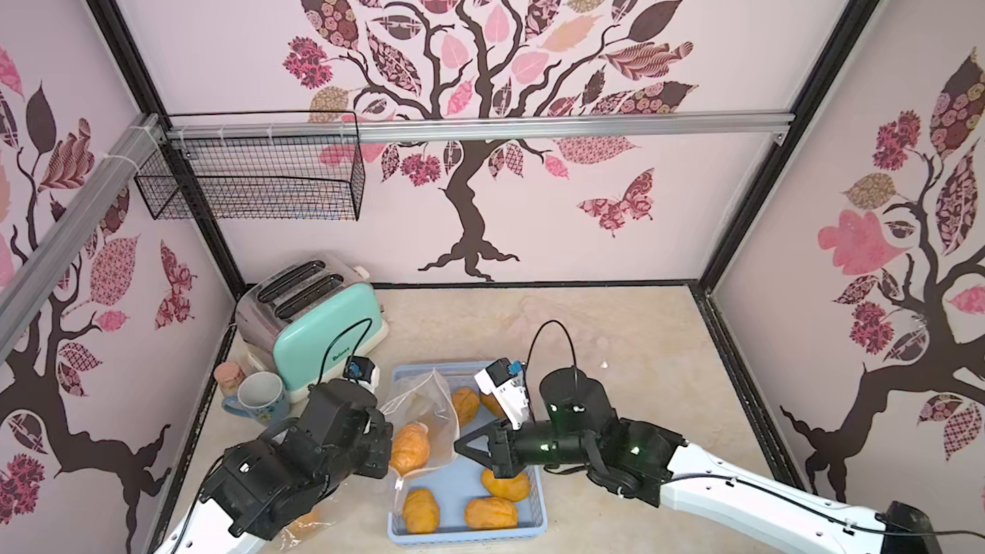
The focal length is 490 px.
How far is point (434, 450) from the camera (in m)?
0.754
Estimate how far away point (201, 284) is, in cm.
108.0
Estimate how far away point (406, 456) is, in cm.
71.1
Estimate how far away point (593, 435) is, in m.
0.557
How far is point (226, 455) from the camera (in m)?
0.477
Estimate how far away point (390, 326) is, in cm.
114.4
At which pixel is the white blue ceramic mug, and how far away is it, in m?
(260, 391), 0.944 m
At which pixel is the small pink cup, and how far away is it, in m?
(229, 374), 0.933 m
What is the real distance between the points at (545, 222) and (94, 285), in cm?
89.2
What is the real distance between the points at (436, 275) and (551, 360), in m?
0.368
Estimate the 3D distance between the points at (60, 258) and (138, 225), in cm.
18.7
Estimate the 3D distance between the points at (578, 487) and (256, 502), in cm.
62.7
